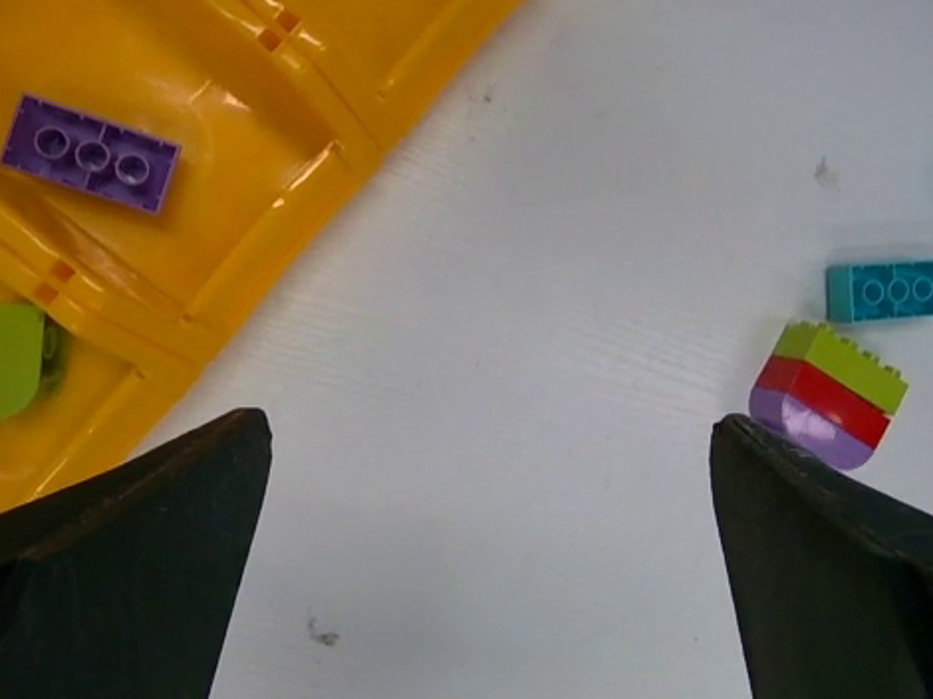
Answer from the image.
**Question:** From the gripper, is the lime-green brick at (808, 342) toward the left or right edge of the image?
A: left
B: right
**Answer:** B

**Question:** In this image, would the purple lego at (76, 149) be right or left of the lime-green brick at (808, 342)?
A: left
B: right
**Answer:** A

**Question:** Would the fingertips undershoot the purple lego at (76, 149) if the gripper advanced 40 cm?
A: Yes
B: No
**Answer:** B

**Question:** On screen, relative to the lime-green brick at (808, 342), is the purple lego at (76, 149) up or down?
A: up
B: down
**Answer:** A

